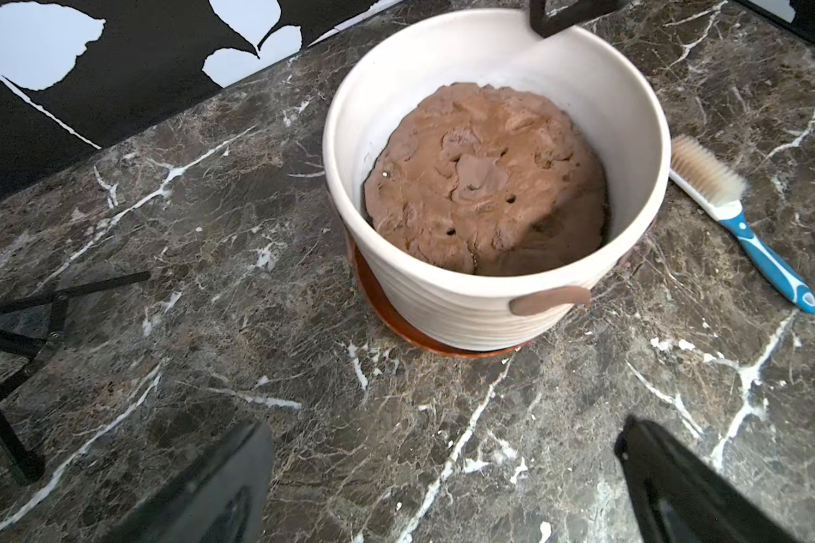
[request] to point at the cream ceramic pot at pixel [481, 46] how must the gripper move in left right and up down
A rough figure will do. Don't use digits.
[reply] Right by one inch / up by three inches.
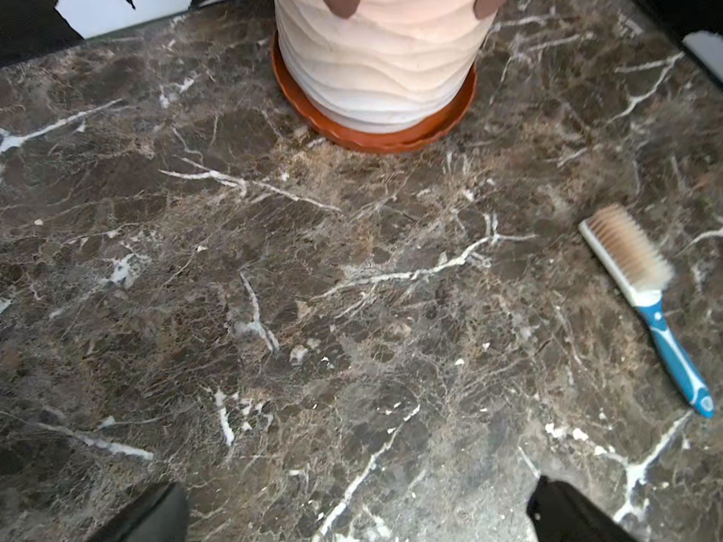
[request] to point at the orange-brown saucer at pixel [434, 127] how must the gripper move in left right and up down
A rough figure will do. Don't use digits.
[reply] Right by three inches / up by two inches.
